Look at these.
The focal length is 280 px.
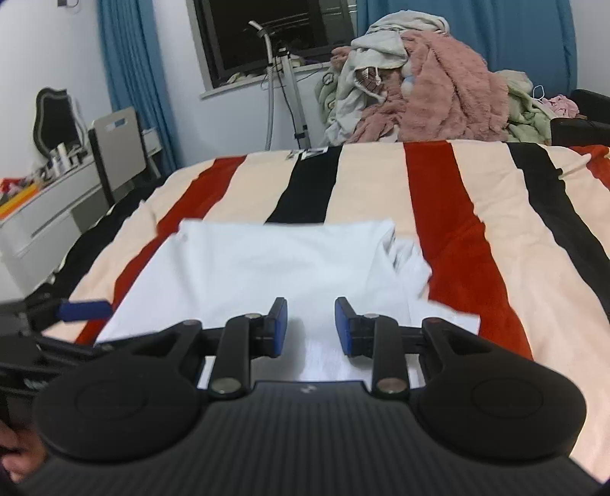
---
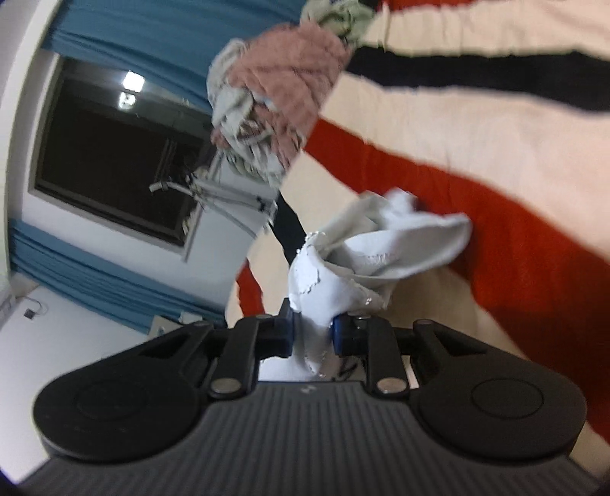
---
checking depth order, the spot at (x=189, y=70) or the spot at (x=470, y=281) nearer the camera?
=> The spot at (x=470, y=281).
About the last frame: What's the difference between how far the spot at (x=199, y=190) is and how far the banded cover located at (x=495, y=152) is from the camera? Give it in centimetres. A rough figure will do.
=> Approx. 126 centimetres.
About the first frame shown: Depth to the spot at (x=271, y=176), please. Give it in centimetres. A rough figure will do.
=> Approx. 49 centimetres.
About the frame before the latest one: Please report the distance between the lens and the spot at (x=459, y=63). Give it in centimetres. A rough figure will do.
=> Approx. 80 centimetres.
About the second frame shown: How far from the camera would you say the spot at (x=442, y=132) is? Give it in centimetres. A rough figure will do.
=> Approx. 30 centimetres.
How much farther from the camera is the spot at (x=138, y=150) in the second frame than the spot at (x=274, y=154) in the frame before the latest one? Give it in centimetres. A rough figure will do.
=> 105 centimetres.
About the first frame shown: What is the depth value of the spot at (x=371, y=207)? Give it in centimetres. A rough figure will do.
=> Approx. 36 centimetres.
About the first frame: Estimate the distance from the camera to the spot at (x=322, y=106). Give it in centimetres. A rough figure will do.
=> Approx. 130 centimetres.
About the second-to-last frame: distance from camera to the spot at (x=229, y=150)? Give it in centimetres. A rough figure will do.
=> Approx. 175 centimetres.
